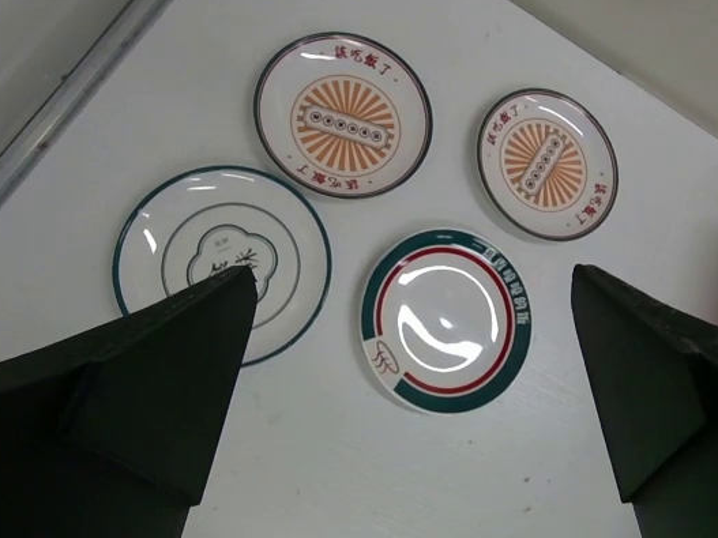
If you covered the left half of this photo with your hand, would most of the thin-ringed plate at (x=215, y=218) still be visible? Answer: no
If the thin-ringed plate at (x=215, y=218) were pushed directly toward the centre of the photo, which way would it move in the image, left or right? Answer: right
